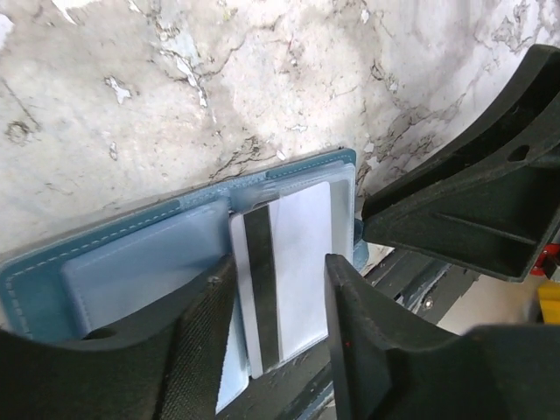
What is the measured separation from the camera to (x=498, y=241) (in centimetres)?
18.3

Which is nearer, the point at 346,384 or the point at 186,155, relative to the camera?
the point at 346,384

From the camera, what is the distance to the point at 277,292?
0.566 ft

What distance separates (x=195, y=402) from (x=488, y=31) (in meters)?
0.313

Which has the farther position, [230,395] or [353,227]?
[353,227]

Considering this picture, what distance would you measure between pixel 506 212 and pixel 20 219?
0.193 meters

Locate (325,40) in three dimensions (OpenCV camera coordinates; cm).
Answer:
(2.1, -7.7, 17.1)

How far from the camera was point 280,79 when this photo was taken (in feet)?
0.527

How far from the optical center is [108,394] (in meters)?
0.053

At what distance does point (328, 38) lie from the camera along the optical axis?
0.173 metres

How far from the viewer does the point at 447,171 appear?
0.190m

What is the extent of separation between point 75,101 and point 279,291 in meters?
0.109

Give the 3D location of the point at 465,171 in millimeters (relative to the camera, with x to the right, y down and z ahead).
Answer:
(85, -17, 170)

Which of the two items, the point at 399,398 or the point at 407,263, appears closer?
the point at 399,398

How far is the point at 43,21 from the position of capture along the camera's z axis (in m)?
0.104

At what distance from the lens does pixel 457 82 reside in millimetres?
264

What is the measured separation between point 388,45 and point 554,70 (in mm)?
80
